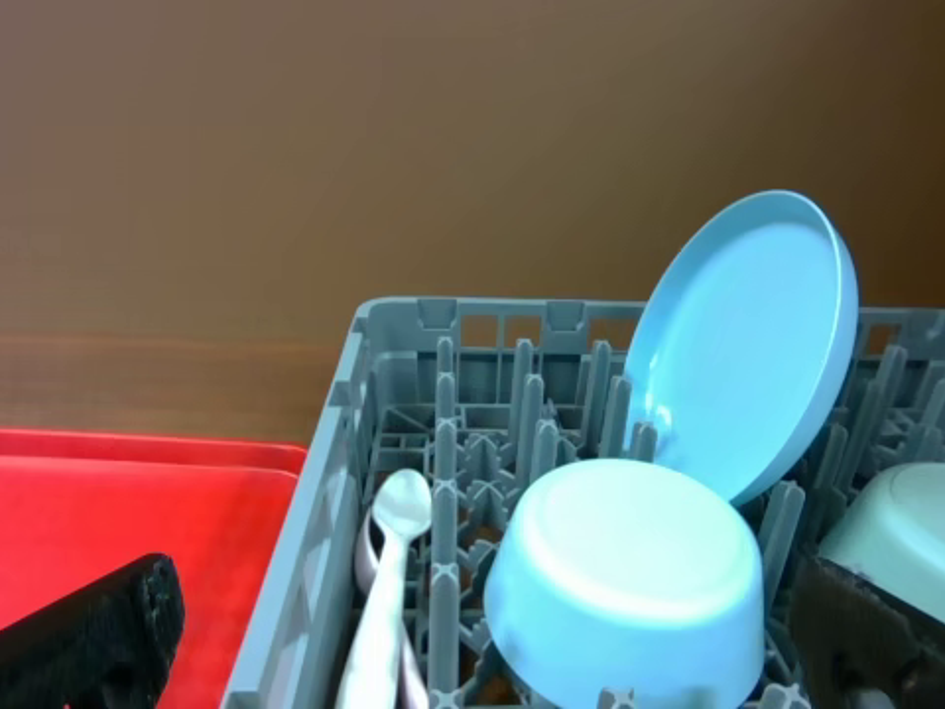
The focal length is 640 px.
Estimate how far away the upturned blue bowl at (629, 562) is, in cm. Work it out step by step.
Physical size ≈ 10.8 cm
Edge pixels: (487, 583), (762, 583)
Apparent size = 762 - 487 = 275 px
Distance = focal length × physical size / apparent size = 640 × 10.8 / 275 = 25.1 cm
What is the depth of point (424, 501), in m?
0.356
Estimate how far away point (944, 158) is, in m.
0.578
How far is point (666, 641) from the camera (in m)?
0.221
